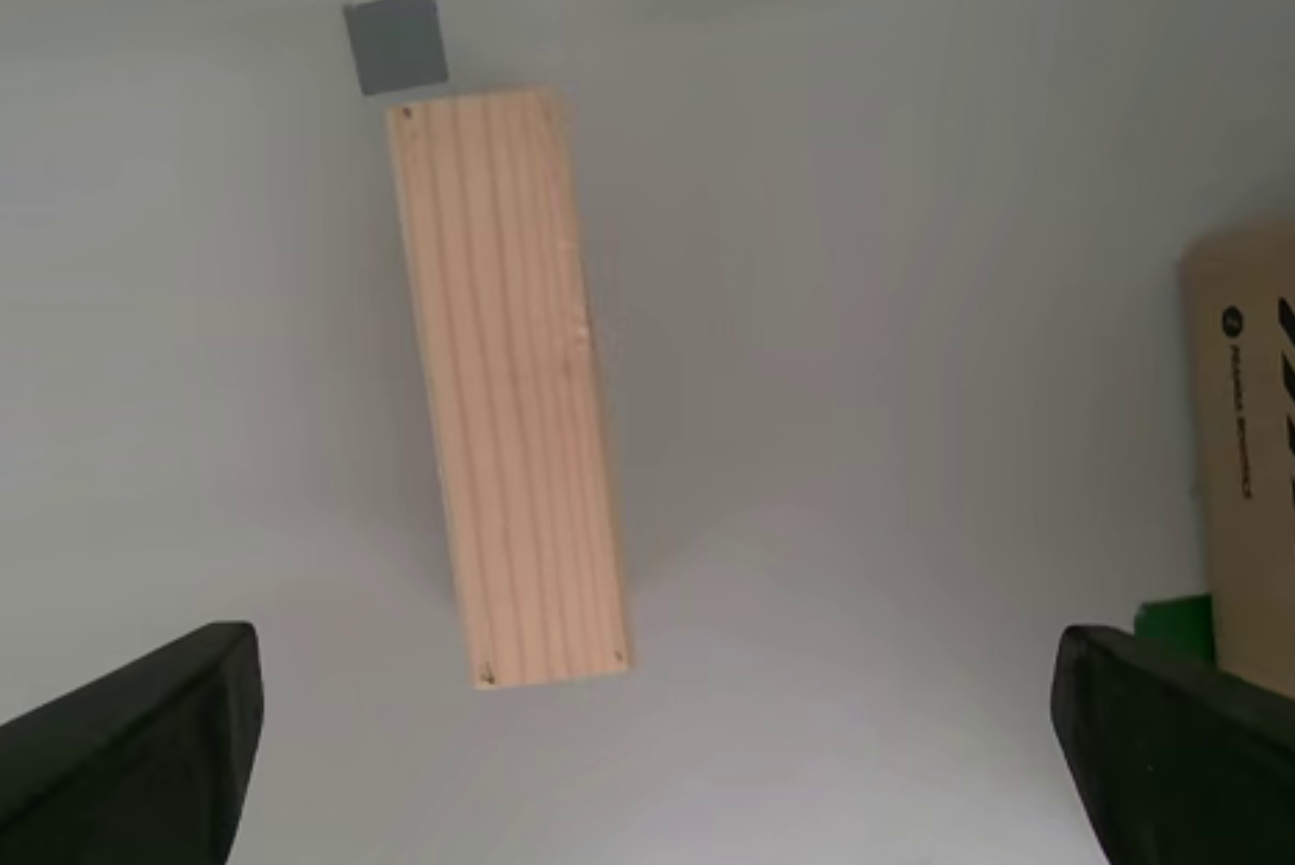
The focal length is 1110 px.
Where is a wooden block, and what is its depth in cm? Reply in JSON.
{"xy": [484, 176], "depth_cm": 22.0}
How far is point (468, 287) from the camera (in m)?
0.22
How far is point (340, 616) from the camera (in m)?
0.29
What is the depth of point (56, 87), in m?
0.28
